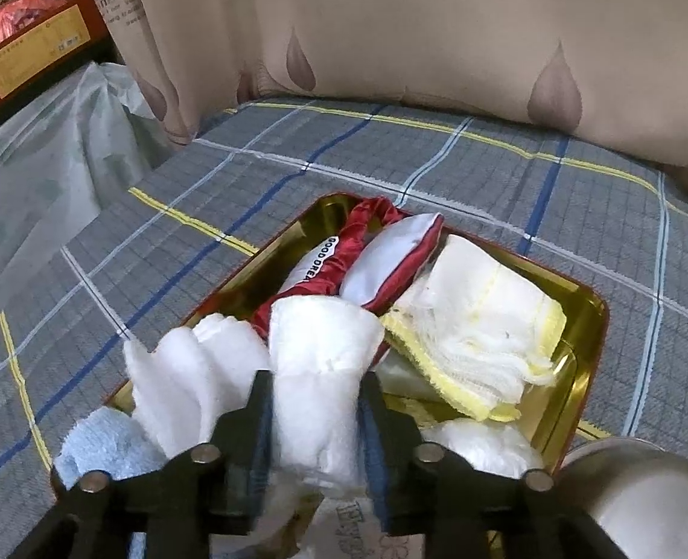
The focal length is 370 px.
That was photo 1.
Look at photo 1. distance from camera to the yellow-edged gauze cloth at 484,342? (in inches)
5.3
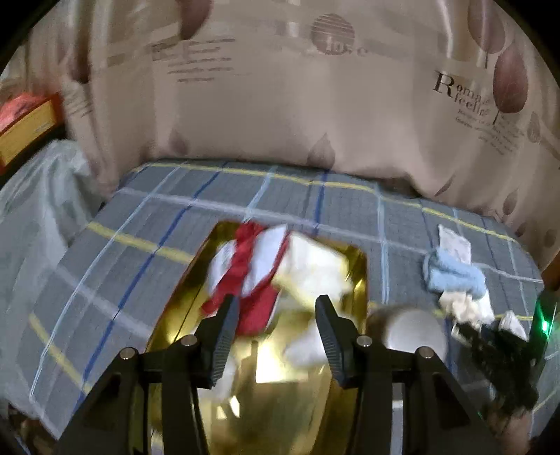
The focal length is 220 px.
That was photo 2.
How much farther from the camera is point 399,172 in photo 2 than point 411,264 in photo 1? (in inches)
7.6
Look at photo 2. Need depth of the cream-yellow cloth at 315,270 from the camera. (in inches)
7.7
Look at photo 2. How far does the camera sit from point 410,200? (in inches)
14.3
